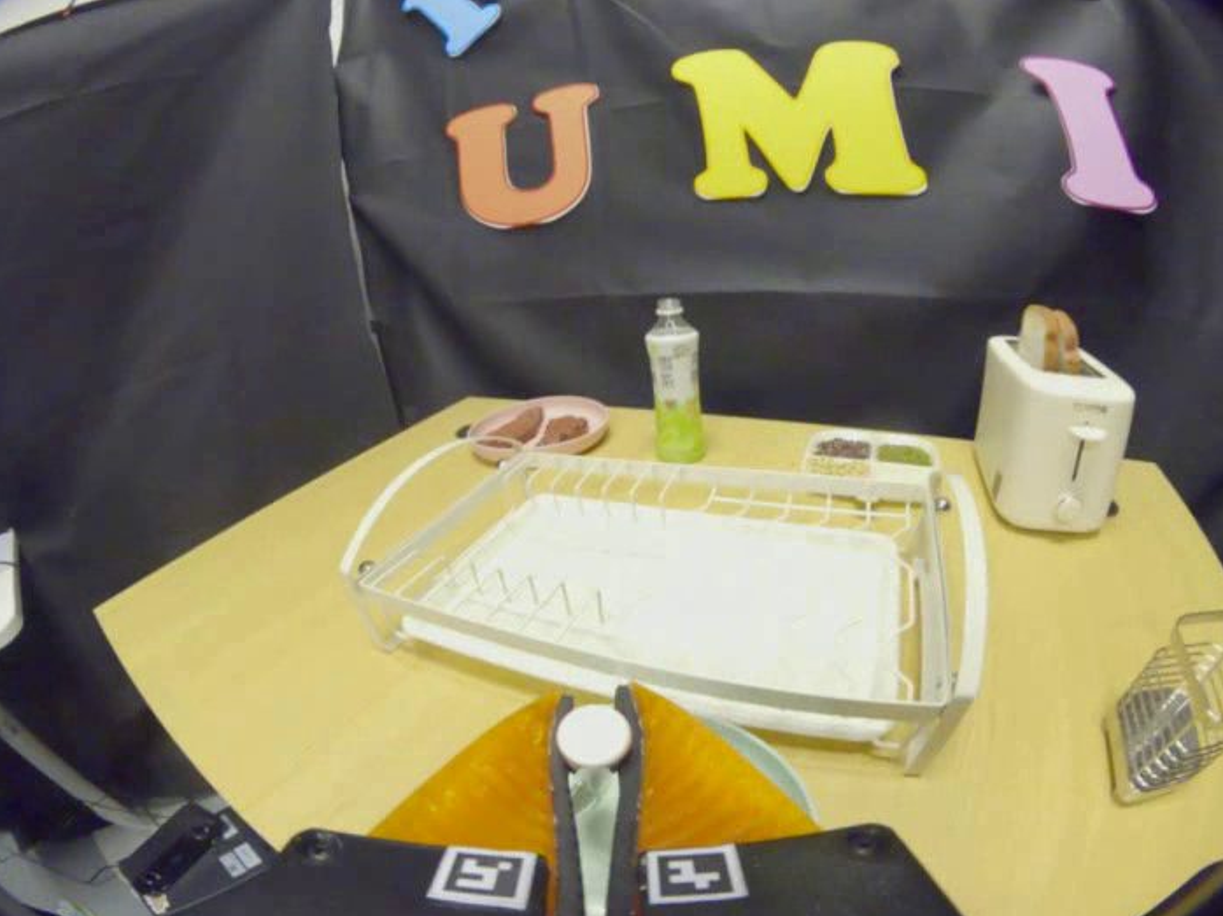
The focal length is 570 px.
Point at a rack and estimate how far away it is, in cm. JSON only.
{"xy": [726, 585], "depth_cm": 43.1}
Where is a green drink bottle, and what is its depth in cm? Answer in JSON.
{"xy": [671, 344], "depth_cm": 60.4}
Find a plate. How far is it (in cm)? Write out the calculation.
Location: (561, 405)
Edge pixels: (466, 436), (609, 418)
Size in pixels = √((609 - 466)² + (436 - 418)²) = 144 px
Physical size ≈ 21.3 cm
Depth = focal length × physical size / size in pixels = 570 × 21.3 / 144 = 84.3 cm
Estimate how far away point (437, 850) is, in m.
0.063
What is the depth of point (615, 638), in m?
0.380
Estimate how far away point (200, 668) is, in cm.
36.2
